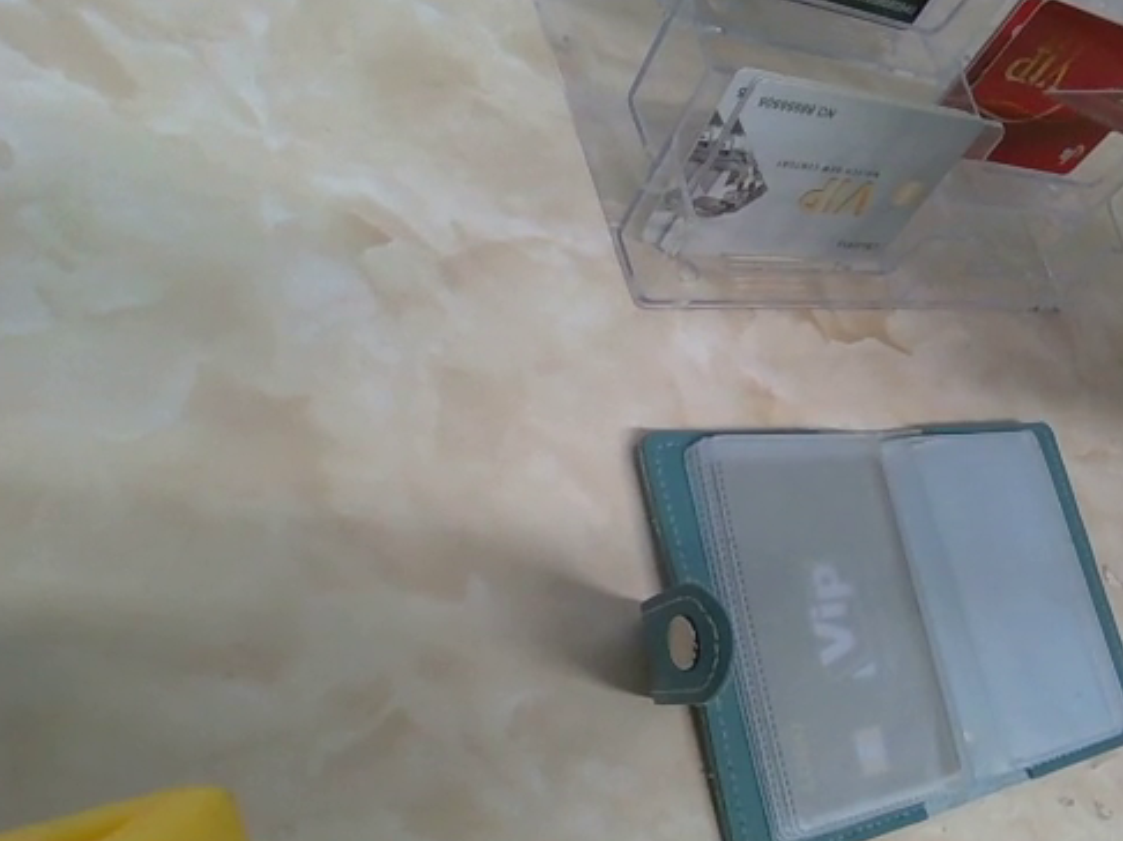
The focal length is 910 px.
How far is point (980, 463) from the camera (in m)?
0.27
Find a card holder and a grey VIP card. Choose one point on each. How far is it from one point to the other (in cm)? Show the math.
Card holder: pixel (920, 652), depth ≈ 23.3 cm
Grey VIP card: pixel (842, 696), depth ≈ 21.6 cm
Offset across the image ≈ 2.4 cm
Depth offset = 23.3 - 21.6 = 1.7 cm
Distance = sqrt(offset across the image^2 + depth offset^2) = sqrt(2.4^2 + 1.7^2) = 2.9 cm
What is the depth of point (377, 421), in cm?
18.8
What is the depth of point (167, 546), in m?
0.16
